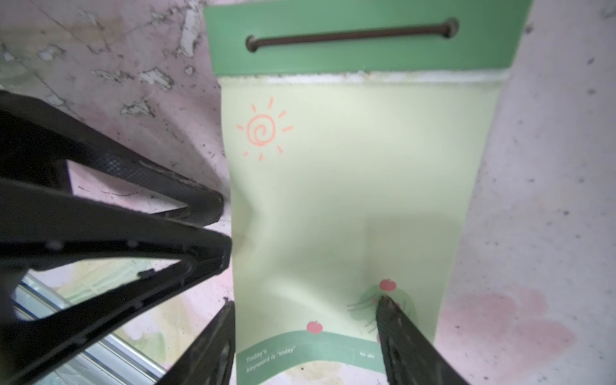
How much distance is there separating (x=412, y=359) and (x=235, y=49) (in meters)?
0.109

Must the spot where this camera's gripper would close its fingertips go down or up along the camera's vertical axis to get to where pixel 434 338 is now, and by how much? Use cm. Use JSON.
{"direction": "down", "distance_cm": 1.8}

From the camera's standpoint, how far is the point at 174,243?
0.232ft

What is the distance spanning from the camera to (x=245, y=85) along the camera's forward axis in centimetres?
7.7

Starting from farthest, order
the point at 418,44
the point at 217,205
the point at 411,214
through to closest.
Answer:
the point at 217,205 → the point at 411,214 → the point at 418,44

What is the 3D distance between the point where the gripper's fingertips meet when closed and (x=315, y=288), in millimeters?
10

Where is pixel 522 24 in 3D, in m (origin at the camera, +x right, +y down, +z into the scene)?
(0.059, -0.041, 0.059)

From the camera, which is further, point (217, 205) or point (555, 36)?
point (217, 205)

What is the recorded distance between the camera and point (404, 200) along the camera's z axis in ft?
0.268

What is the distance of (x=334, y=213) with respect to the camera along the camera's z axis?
8.7 cm

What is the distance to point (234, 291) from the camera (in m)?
0.105

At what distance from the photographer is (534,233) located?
0.085 m

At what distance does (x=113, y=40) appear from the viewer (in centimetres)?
10.1

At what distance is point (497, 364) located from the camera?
4.16 inches

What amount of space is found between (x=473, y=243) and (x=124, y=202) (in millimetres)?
183

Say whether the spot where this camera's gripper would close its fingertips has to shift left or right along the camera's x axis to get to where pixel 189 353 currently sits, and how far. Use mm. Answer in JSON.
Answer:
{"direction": "left", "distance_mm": 36}

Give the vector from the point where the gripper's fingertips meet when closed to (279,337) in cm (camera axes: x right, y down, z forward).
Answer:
(-1.4, 2.0, 1.5)

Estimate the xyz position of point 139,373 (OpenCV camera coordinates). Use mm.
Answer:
(-136, 142, 178)

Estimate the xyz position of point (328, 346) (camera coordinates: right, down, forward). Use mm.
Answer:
(12, 74, 109)

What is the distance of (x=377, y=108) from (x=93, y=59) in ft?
0.450

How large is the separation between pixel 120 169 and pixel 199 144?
0.106ft

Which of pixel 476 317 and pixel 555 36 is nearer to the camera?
pixel 555 36

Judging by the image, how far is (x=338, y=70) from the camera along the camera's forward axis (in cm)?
6.9

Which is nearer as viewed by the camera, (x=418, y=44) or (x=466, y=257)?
(x=418, y=44)

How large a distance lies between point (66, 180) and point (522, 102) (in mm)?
174

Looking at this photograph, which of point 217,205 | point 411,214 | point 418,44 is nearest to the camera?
point 418,44

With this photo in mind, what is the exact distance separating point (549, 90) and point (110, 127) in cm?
19.1
